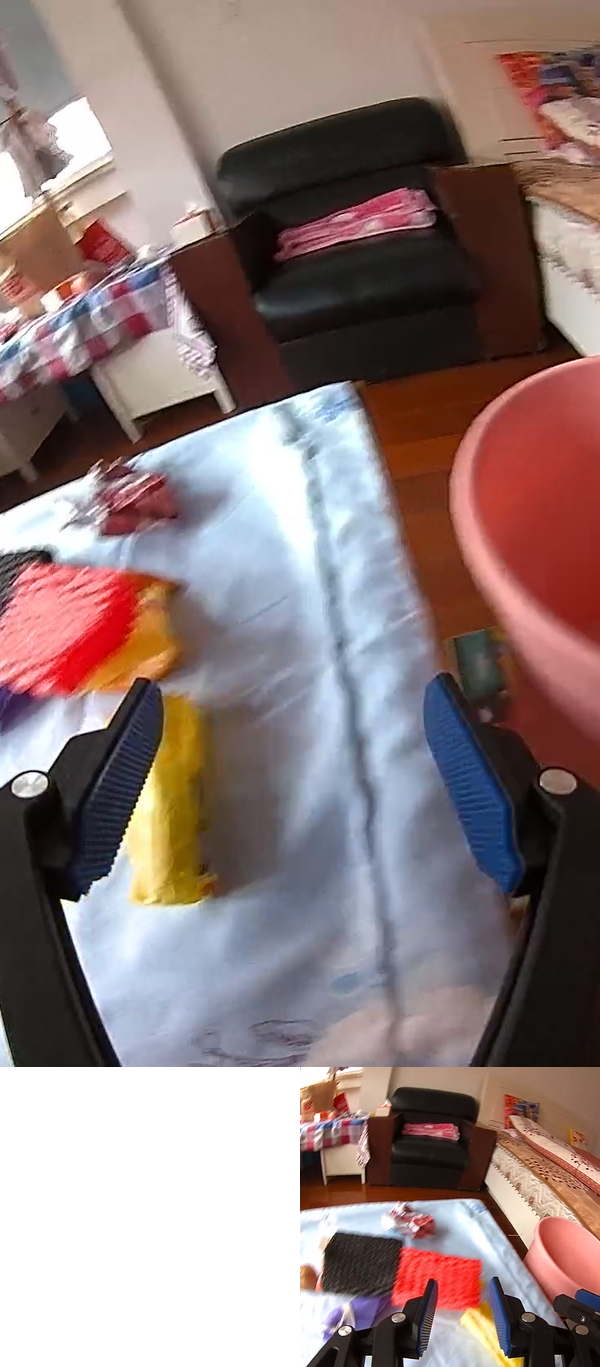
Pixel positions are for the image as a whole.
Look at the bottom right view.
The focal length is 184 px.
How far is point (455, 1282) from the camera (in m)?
0.183
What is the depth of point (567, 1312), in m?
0.142
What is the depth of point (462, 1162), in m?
1.272
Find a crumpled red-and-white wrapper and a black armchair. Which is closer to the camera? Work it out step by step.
Crumpled red-and-white wrapper: at (409, 1220), depth ≈ 28.5 cm
Black armchair: at (432, 1138), depth ≈ 123.5 cm
Depths: 28.5 < 123.5
Closer: crumpled red-and-white wrapper
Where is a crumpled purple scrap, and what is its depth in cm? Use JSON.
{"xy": [352, 1315], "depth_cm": 15.2}
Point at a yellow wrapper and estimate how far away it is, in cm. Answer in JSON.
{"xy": [489, 1334], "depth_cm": 18.4}
